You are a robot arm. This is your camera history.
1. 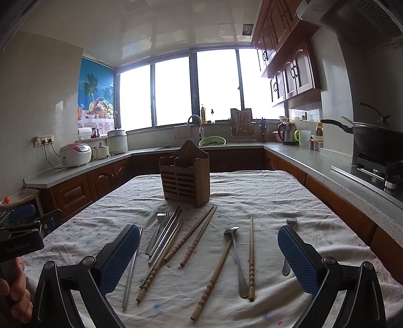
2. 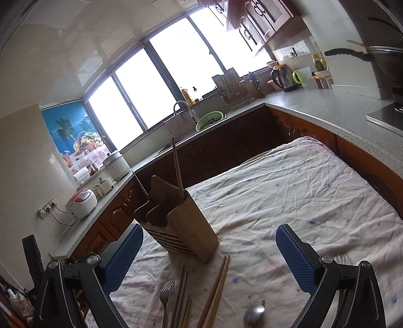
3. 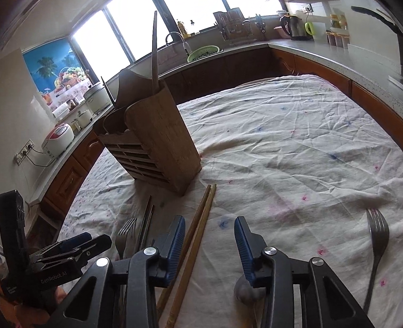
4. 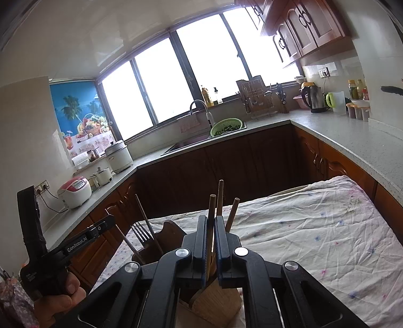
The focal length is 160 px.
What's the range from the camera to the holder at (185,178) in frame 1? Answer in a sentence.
The z-distance from the camera to the holder at (185,178) in frame 1 is 0.457 m.

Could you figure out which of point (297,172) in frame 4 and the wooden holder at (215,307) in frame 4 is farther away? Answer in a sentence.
As for point (297,172) in frame 4 and the wooden holder at (215,307) in frame 4, the farther away is point (297,172) in frame 4.

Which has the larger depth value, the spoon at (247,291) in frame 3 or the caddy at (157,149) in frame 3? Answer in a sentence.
Of the spoon at (247,291) in frame 3 and the caddy at (157,149) in frame 3, the camera is farther from the caddy.

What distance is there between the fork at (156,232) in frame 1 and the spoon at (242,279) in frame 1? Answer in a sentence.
The vector from the fork at (156,232) in frame 1 to the spoon at (242,279) in frame 1 has a length of 0.215 m.

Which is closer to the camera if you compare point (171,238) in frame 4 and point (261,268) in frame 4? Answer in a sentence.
Weighing point (171,238) in frame 4 against point (261,268) in frame 4 for camera distance, the nearer is point (261,268) in frame 4.

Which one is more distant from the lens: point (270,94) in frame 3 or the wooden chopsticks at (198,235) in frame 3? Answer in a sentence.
Looking at point (270,94) in frame 3 and the wooden chopsticks at (198,235) in frame 3, the one further back is point (270,94) in frame 3.

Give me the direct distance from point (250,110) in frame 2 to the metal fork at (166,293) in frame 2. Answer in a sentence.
The straight-line distance between point (250,110) in frame 2 and the metal fork at (166,293) in frame 2 is 1.304 m.

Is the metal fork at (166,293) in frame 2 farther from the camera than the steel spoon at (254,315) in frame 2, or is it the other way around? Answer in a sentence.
Of the metal fork at (166,293) in frame 2 and the steel spoon at (254,315) in frame 2, the camera is farther from the metal fork.

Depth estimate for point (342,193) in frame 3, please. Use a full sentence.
The distance between the camera and point (342,193) in frame 3 comes out to 0.129 m.

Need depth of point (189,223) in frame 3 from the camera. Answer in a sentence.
Seen from the camera, point (189,223) in frame 3 lies at a depth of 0.189 m.

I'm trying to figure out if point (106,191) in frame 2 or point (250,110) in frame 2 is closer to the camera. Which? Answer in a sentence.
The nearer to the camera, of point (106,191) in frame 2 and point (250,110) in frame 2, is point (250,110) in frame 2.

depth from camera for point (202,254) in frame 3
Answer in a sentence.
The picture puts point (202,254) in frame 3 at a depth of 0.154 m.

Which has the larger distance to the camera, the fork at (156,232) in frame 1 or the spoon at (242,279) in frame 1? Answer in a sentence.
When the fork at (156,232) in frame 1 and the spoon at (242,279) in frame 1 are compared by camera distance, the farther is the fork.

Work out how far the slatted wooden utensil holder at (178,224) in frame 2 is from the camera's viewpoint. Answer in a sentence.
The camera is separated from the slatted wooden utensil holder at (178,224) in frame 2 by 0.259 m.

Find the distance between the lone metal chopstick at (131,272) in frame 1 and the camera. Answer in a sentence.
Relative to the camera, the lone metal chopstick at (131,272) in frame 1 sits at a depth of 0.212 m.

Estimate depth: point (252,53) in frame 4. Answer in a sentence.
The estimated depth of point (252,53) in frame 4 from the camera is 1.544 m.

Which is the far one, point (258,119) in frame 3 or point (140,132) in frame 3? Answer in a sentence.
Of point (258,119) in frame 3 and point (140,132) in frame 3, the camera is farther from point (258,119) in frame 3.

